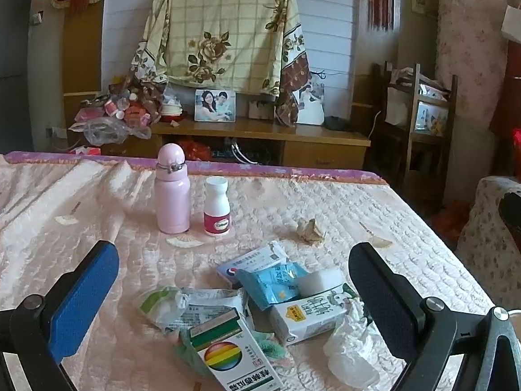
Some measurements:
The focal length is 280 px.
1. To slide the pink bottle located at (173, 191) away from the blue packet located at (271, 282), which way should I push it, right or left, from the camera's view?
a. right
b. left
b.
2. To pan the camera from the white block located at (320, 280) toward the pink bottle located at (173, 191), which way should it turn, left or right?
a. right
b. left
b.
